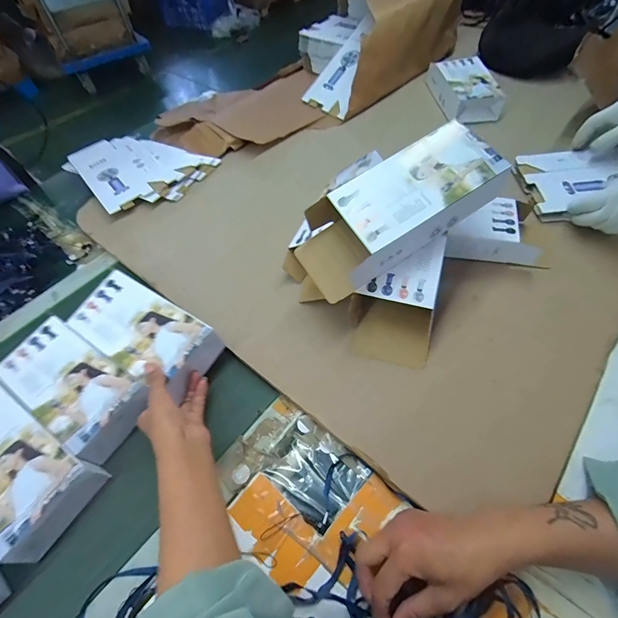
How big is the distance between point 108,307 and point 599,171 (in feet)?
2.613

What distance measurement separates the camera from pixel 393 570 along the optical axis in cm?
28.5

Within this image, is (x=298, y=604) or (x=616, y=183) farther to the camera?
(x=616, y=183)

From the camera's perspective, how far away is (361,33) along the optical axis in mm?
824

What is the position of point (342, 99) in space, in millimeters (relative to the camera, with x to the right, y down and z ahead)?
(79, -492, 795)

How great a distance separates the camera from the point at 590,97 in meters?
0.620

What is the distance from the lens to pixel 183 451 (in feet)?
1.028

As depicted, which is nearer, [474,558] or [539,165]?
[474,558]

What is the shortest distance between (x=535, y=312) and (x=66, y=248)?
0.818m

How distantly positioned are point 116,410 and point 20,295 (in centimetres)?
37.4

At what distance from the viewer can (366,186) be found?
1.312 ft

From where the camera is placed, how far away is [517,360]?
1.404 feet

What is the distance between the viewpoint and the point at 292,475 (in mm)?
386

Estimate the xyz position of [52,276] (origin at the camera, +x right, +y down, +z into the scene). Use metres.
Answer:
(-0.473, -0.060, 0.626)

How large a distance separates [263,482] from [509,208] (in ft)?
1.649

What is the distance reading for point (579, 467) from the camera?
368mm

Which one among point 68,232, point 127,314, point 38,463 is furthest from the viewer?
point 68,232

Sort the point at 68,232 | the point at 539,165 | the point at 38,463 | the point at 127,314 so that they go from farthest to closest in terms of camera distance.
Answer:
1. the point at 68,232
2. the point at 539,165
3. the point at 127,314
4. the point at 38,463

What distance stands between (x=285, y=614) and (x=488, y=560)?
17.0 centimetres

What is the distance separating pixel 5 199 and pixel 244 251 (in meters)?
0.582

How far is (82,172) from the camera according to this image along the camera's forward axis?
727mm

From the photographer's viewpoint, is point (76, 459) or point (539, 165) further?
point (539, 165)

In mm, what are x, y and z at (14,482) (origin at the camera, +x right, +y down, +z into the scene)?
(-311, 183, 358)
